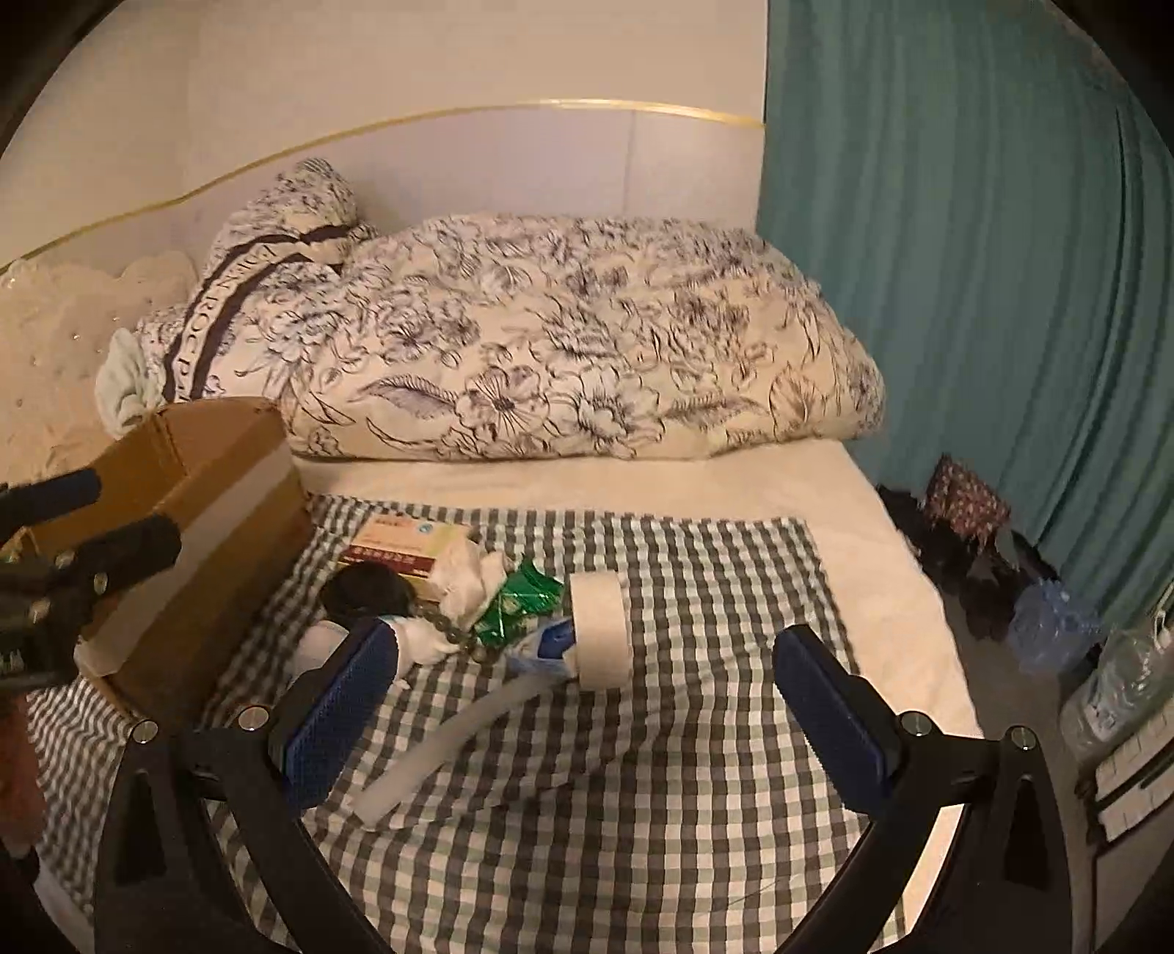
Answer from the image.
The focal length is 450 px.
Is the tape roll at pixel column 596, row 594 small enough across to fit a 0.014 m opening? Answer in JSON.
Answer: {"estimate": false}
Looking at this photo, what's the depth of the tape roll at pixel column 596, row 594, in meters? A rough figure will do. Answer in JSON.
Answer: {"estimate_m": 0.27}
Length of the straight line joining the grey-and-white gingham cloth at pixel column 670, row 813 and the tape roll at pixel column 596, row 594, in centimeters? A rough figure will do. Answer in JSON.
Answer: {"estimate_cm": 15}
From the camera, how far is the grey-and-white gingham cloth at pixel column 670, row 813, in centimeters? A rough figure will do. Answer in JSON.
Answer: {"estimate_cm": 22}
